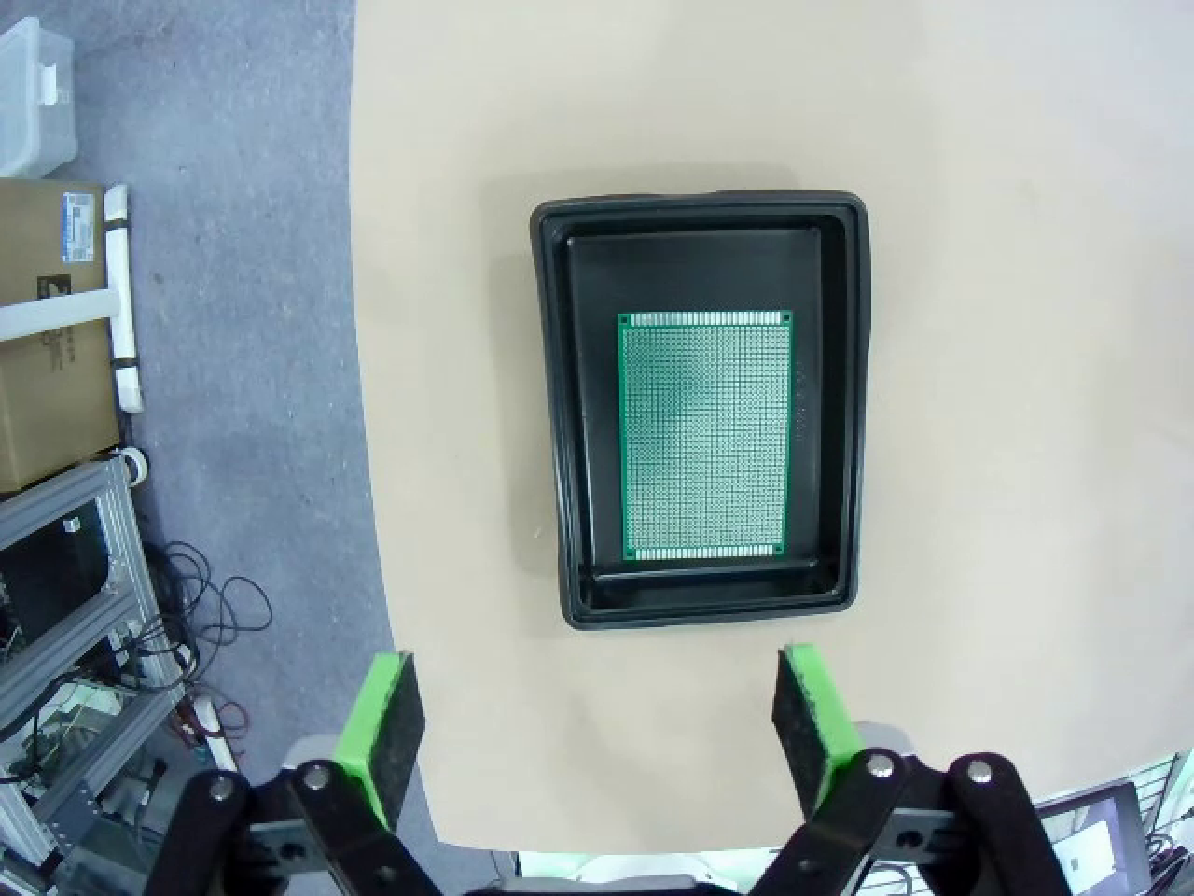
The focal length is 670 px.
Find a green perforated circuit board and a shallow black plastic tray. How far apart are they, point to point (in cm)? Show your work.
Green perforated circuit board: at (702, 374), depth ≈ 30.1 cm
Shallow black plastic tray: at (616, 256), depth ≈ 28.7 cm
Difference in the image plane ≈ 6.4 cm
Depth difference = 30.1 − 28.7 = 1.4 cm
Distance = √(difference in the image plane² + depth difference²) = √(6.4² + 1.4²) = 6.6 cm
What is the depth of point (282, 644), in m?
1.387
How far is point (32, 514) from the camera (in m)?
0.892
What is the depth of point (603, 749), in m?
0.368
